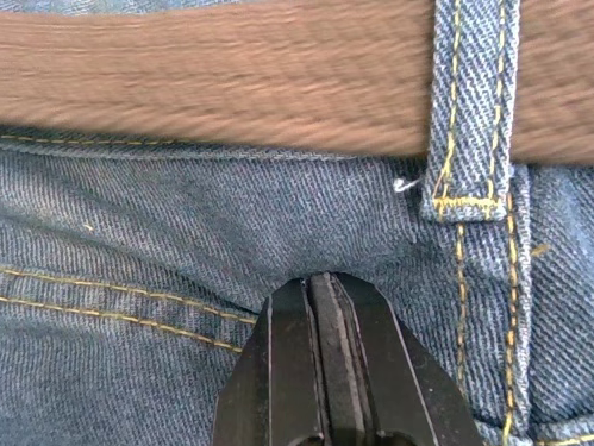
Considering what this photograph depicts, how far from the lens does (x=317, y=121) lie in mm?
79

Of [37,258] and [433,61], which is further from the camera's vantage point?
[37,258]

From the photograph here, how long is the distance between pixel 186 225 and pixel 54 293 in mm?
33

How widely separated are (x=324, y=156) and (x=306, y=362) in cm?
3.5

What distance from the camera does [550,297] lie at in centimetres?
7.7

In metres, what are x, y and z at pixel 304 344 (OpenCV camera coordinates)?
(0.001, 0.019, 0.071)

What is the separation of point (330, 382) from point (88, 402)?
0.193 feet

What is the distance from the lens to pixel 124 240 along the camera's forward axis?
9.8 cm

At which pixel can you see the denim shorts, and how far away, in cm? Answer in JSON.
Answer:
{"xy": [88, 236], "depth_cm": 9.9}

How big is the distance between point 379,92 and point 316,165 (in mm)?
16

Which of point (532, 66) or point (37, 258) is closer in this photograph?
point (532, 66)

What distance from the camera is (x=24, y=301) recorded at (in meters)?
0.098

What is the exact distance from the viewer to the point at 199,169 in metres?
0.088

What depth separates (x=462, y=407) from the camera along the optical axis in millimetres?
62

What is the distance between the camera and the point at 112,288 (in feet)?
0.322

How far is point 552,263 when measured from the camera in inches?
3.03

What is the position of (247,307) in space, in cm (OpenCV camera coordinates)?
(-1.0, 1.8, 9.8)
